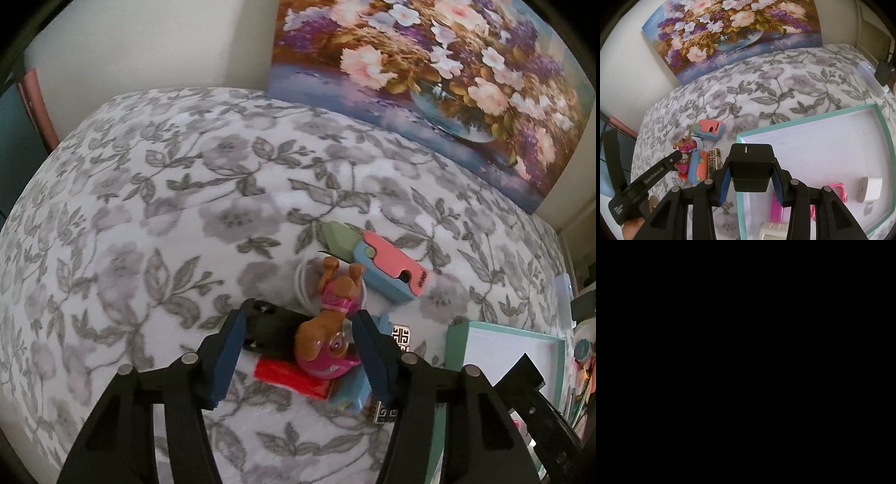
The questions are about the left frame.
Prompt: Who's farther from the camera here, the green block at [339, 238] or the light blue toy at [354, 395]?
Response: the green block

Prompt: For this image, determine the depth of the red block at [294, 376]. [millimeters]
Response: 131 millimeters

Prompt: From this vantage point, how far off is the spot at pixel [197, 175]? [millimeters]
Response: 229 millimeters

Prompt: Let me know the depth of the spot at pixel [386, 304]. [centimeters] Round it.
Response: 18 centimeters

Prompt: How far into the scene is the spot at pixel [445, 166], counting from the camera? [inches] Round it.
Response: 11 inches

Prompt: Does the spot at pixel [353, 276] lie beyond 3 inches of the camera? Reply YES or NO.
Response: YES

